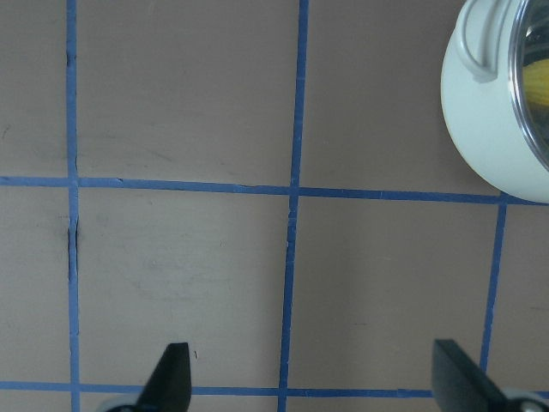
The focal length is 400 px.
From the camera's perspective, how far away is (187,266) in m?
0.444

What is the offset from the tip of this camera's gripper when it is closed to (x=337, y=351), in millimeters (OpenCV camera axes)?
(57, 112, 303)

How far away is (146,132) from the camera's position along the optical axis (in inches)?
16.73

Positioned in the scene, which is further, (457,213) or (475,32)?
(457,213)

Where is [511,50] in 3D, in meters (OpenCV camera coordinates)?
(0.178, -0.118, 0.301)

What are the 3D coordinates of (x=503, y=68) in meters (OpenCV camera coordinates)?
(0.175, -0.106, 0.307)

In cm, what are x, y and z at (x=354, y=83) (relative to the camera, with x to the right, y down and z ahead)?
(8.2, -13.1, 42.8)

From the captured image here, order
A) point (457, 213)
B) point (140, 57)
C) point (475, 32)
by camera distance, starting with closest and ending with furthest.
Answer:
1. point (475, 32)
2. point (140, 57)
3. point (457, 213)

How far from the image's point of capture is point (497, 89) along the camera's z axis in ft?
1.031

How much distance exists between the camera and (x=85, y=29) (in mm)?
410

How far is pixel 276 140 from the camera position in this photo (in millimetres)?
432

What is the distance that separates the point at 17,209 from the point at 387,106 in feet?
1.367

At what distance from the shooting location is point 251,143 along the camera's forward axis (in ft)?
1.414

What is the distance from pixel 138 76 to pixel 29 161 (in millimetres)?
148

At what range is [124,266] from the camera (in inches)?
17.36

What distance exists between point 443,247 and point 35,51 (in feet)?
1.608

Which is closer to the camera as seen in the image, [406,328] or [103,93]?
[103,93]

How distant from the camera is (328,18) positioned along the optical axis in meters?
0.419

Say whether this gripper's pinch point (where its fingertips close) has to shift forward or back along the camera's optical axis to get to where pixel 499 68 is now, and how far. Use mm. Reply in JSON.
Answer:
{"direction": "forward", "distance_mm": 149}

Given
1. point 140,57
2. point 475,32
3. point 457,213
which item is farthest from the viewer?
point 457,213

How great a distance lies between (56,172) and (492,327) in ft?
1.724

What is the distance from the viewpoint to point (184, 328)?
0.452 m

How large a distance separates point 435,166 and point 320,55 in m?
0.176

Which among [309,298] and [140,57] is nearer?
[140,57]

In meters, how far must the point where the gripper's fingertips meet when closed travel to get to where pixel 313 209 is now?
0.288

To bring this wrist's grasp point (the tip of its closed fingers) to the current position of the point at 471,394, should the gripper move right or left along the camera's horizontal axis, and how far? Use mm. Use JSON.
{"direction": "right", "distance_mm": 45}

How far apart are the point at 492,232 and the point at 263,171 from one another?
271 millimetres
